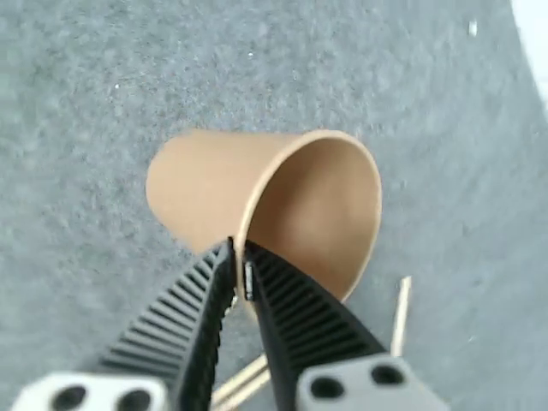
What depth does the camera see the point at (73,293) at? Answer: That's 0.214 m.
What distance separates the point at (294,288) from the point at (73,293)? Answer: Straight line: 0.161 m.
What's the straight distance from the point at (486,153) over to the point at (360,50)? Answer: It's about 0.127 m.
How much larger is the depth of the point at (486,153) than that of the point at (44,91)? Answer: It's 0.082 m farther away.
How far into the scene is the point at (251,360), counting from the camera? Answer: I'd estimate 0.234 m.
From this vantage point, how far off is the point at (294,288)? Answer: Looks like 0.106 m.
I need to know: is the point at (63,301) nearer the camera than the point at (360,50) is? Yes or no? Answer: yes
